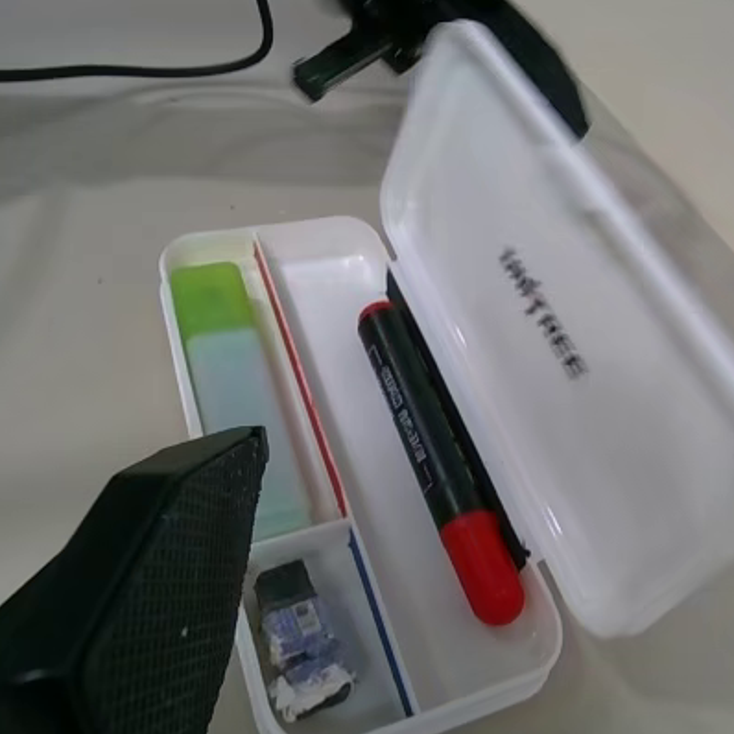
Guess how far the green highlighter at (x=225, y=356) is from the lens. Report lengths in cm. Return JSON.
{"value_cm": 26.7}
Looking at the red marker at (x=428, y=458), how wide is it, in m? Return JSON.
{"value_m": 0.016}
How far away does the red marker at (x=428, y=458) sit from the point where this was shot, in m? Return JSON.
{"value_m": 0.234}
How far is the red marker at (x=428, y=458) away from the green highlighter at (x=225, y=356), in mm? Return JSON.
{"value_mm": 89}
